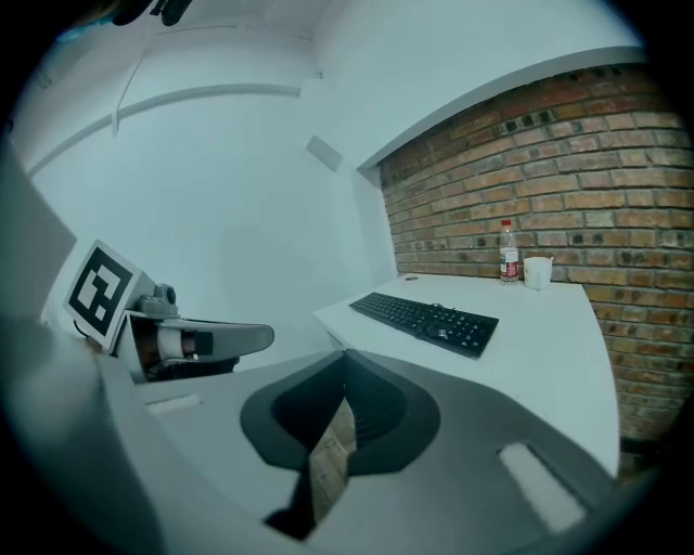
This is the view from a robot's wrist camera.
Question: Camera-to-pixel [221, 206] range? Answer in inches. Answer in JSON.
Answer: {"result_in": 25.8}

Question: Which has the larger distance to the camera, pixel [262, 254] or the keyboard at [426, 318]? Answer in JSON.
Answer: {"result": "pixel [262, 254]"}

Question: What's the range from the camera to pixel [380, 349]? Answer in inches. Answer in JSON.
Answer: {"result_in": 13.2}

